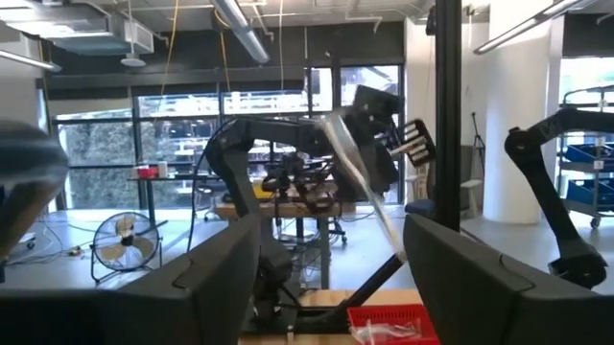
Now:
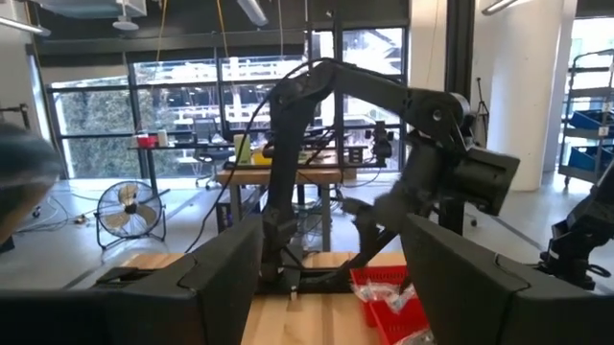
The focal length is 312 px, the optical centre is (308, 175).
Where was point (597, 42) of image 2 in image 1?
[586, 79]
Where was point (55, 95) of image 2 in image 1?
[59, 126]
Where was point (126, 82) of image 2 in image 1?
[129, 115]
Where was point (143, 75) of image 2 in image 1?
[147, 107]
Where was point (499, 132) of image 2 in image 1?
[496, 166]
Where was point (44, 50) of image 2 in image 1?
[53, 84]
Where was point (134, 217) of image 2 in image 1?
[130, 249]
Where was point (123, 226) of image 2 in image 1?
[118, 259]
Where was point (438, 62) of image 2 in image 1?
[434, 98]
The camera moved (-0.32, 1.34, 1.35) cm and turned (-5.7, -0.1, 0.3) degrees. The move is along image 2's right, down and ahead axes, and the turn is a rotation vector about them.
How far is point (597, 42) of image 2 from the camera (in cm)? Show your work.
Match in image 1: (586, 79)
Lens distortion: small
Without the rotation = (586, 79) rotated by (5.7, 0.1, -0.3) degrees = (597, 42)
Parallax in x = 597 - 597 = 0 px, too small to triangulate
Depth by eye: about 375.8 cm
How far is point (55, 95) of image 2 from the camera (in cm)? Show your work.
Match in image 1: (59, 126)
Lens distortion: small
Without the rotation = (59, 126) rotated by (5.7, 0.1, -0.3) degrees = (54, 95)
Parallax in x = 54 - 55 = -1 px, too small to triangulate
Depth by eye: about 450.9 cm
